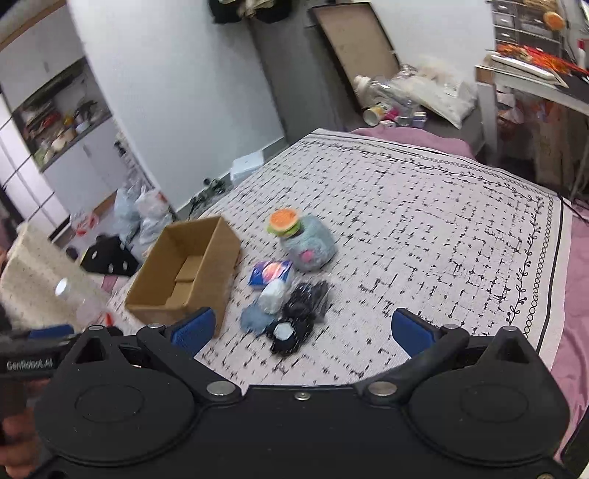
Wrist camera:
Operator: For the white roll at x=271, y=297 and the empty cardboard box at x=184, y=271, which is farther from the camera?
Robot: the empty cardboard box
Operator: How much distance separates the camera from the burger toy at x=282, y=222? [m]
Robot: approx. 0.435 m
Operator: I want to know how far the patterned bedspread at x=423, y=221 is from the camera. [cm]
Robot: approx. 45.7 cm
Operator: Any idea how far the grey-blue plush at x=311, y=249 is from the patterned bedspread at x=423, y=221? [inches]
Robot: approx. 8.4 in
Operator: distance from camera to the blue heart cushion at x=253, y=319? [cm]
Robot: approx. 40.0 cm
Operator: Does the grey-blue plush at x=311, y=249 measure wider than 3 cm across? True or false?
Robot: true
